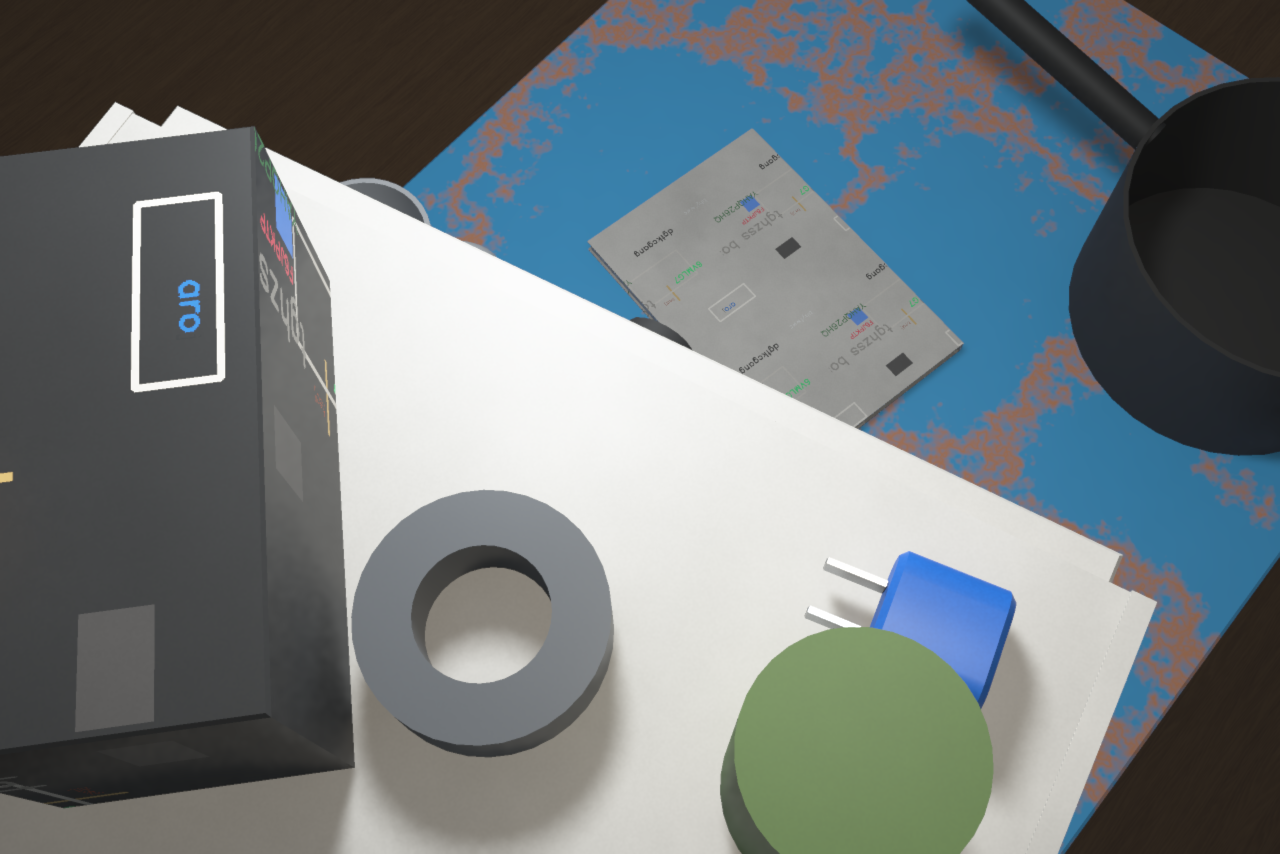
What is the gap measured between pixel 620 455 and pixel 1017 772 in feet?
0.396

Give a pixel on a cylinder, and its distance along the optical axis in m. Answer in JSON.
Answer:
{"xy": [857, 751], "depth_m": 0.243}

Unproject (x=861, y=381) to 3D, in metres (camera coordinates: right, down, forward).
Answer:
(0.139, -0.029, 0.811)

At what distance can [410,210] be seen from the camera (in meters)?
0.785

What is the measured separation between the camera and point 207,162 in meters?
0.277

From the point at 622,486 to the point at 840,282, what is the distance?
1.775ft

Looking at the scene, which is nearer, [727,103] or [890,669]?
[890,669]

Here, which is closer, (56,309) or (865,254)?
(56,309)

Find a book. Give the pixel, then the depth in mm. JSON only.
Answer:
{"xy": [775, 285], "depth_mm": 837}

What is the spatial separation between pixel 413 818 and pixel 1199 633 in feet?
1.974

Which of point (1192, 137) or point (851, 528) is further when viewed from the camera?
point (1192, 137)

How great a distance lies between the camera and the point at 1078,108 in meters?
0.899

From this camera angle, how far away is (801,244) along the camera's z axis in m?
0.848

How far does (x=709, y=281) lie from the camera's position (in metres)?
0.839

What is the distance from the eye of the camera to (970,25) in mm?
926

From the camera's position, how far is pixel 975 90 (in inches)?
35.64

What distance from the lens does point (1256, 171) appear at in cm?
84.4

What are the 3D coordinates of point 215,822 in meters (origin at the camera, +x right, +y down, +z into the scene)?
(-0.097, 0.090, 0.295)

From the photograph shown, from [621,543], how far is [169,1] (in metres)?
1.804
